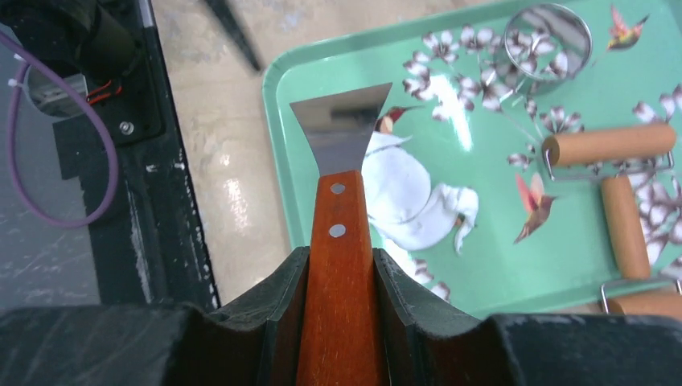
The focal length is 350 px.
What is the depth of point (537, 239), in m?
0.335
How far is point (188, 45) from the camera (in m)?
0.388
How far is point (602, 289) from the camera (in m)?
0.309
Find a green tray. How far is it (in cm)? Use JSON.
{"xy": [540, 273], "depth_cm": 33.0}
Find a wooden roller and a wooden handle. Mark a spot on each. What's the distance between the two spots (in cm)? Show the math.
Wooden roller: pixel (642, 141), depth ~ 31.6 cm
Wooden handle: pixel (626, 235), depth ~ 30.9 cm
Gap across the image ~ 8.8 cm
Depth gap = 31.6 - 30.9 = 0.7 cm
Total distance = sqrt(gap across the image**2 + depth gap**2) = sqrt(8.8**2 + 0.7**2) = 8.8 cm
